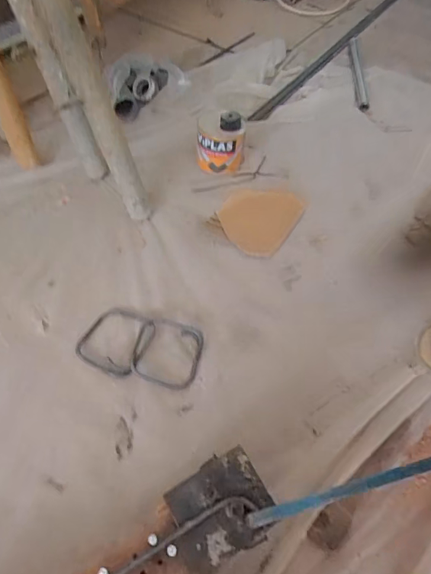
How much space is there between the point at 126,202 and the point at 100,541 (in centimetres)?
51.9

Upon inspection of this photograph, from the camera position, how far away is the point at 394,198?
841 mm

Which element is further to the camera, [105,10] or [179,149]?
[105,10]

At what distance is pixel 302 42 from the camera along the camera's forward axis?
1205mm

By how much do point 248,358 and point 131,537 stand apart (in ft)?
0.883

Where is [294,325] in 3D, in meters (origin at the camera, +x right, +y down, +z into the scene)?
(0.125, 0.060, 0.649)

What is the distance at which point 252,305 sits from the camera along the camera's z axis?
659 mm

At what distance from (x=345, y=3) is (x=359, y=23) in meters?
0.112

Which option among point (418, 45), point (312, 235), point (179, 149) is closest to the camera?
point (312, 235)

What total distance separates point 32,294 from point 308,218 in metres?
0.511

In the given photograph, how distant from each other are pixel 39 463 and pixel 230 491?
25.7 centimetres

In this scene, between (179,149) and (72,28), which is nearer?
(72,28)

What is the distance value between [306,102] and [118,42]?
689 mm

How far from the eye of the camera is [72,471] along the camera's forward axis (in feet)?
1.662

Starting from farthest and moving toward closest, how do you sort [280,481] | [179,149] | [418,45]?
[418,45], [179,149], [280,481]

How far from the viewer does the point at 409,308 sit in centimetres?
67.4

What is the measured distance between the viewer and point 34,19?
0.595 m

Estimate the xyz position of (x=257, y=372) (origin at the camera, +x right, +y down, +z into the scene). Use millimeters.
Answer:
(61, 125, 599)

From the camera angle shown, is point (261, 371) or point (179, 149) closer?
point (261, 371)

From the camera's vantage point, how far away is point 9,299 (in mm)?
631

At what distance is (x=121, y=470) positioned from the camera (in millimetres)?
508

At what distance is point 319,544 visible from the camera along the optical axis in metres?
0.469

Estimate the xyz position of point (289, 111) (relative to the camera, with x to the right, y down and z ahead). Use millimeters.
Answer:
(178, -420, 968)
